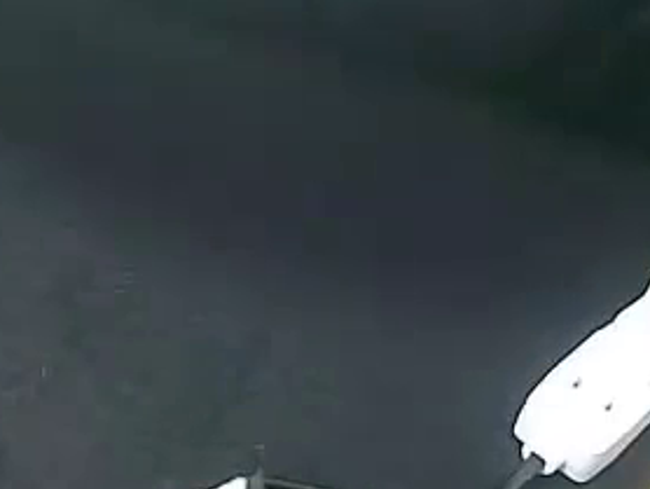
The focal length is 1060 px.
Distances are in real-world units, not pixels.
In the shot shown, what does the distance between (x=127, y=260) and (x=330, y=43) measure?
0.527 ft

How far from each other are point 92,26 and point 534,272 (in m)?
0.211

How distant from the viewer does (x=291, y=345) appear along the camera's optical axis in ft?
1.094

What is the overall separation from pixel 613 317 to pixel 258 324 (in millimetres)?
126

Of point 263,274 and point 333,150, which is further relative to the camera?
point 333,150

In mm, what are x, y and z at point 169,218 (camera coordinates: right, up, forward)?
(-54, 9, 368)

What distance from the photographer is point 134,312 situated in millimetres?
333

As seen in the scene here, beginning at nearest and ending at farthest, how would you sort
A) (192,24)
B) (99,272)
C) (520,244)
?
(99,272), (520,244), (192,24)

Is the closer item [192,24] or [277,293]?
[277,293]

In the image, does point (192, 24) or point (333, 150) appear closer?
point (333, 150)

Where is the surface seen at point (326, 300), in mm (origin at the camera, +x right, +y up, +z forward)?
(0, -19, 352)

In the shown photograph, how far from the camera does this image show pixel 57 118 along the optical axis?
1.315 feet

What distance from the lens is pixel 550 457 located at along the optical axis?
1.006ft

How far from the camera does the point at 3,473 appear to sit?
0.281m

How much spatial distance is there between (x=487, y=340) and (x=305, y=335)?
62mm

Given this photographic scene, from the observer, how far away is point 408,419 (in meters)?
0.319

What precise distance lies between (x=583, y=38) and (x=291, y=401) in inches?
7.92

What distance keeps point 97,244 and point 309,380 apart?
3.43 inches

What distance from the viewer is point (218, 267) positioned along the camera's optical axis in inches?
13.94

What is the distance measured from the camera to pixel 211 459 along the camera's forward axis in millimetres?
296

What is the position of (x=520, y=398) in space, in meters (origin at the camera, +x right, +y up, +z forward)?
(0.062, -0.049, 0.334)

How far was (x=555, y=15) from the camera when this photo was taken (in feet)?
1.384

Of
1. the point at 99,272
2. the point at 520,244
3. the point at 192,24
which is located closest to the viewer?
the point at 99,272
